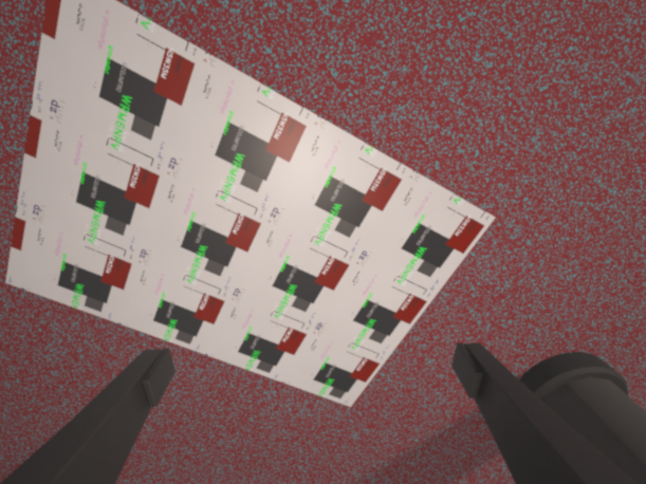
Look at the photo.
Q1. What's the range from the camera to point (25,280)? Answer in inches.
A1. The estimated depth of point (25,280) from the camera is 8.4 inches.

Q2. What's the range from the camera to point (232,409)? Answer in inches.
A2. The estimated depth of point (232,409) from the camera is 10.6 inches.

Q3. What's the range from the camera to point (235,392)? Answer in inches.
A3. The estimated depth of point (235,392) from the camera is 10.3 inches.

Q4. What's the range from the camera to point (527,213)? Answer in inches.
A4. The estimated depth of point (527,213) from the camera is 8.1 inches.

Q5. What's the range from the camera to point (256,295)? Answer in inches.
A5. The estimated depth of point (256,295) from the camera is 8.8 inches.

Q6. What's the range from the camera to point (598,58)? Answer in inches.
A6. The estimated depth of point (598,58) from the camera is 6.7 inches.

